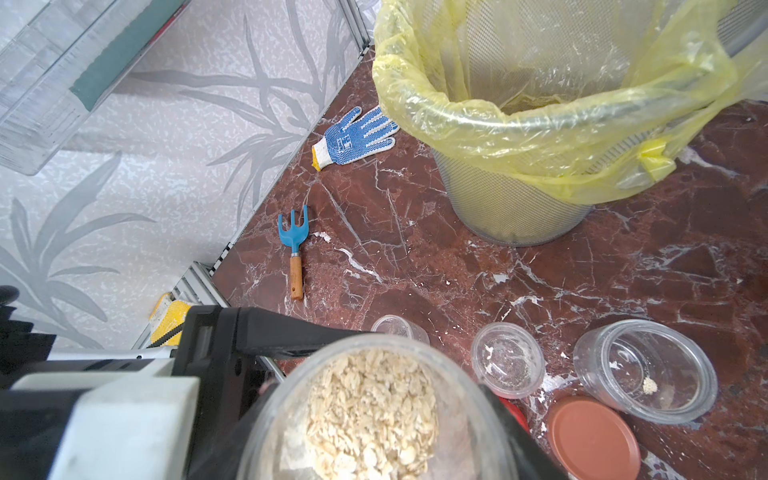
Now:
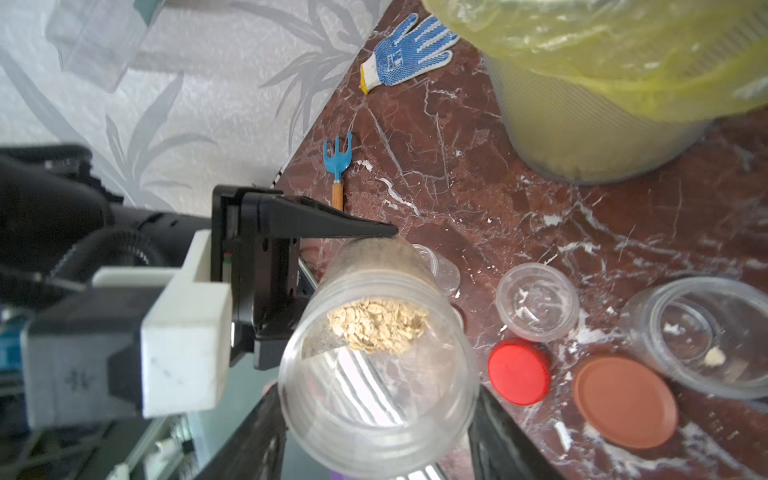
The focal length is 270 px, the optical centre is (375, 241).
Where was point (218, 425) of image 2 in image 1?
out of view
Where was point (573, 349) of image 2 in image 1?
[541, 399]
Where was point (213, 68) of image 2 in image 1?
[157, 148]
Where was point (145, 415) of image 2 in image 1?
moved
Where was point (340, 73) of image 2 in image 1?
[290, 152]
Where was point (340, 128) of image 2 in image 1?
[294, 202]
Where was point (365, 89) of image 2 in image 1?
[318, 167]
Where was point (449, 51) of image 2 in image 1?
[392, 137]
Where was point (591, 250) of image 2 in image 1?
[536, 302]
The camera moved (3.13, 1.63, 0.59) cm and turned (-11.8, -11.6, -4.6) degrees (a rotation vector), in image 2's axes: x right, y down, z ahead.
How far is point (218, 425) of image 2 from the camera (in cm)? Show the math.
In image 1: out of view, so can't triangulate
Estimated depth ≈ 62.8 cm
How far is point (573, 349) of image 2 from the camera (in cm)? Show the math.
In image 1: (541, 399)
Lens distortion: small, but non-square pixels can throw off triangulation
Estimated depth ≈ 32.6 cm
